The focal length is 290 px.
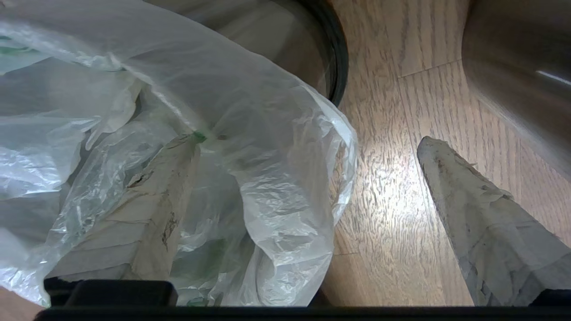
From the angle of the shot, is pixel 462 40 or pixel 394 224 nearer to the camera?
pixel 462 40

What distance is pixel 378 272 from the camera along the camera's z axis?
0.556 metres

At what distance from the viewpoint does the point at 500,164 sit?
0.393 metres

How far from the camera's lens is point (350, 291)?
606 mm

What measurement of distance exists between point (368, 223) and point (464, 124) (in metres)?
0.221

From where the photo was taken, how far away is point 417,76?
36.1 centimetres

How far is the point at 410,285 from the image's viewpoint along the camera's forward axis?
55.3cm

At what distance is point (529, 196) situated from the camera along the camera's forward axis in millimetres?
408

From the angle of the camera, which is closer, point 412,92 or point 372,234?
point 412,92

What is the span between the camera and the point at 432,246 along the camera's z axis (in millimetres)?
492

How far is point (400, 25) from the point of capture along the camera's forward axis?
33.7 centimetres

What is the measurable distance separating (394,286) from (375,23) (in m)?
0.482

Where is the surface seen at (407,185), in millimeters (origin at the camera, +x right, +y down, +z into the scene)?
(187, 37, 444)

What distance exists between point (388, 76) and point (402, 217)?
0.237 m

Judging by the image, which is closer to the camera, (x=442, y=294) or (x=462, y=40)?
(x=462, y=40)

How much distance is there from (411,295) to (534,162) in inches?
13.22

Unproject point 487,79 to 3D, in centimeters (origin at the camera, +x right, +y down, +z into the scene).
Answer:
(21.0, -8.6, 29.6)
